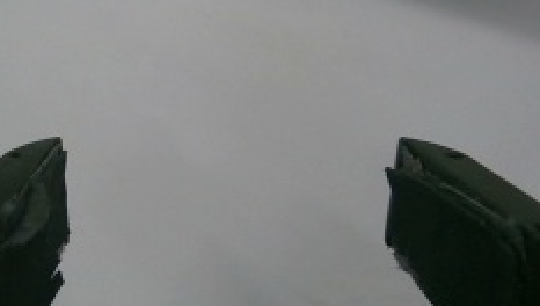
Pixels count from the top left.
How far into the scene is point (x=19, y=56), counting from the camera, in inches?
Looks like 8.5 in.

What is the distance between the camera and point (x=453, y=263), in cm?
About 8.6 cm.

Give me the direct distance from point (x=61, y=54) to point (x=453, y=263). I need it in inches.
About 7.4 in, straight-line.

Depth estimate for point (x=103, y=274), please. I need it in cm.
Estimated at 16.6 cm.

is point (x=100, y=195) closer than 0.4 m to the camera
yes

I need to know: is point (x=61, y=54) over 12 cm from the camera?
yes

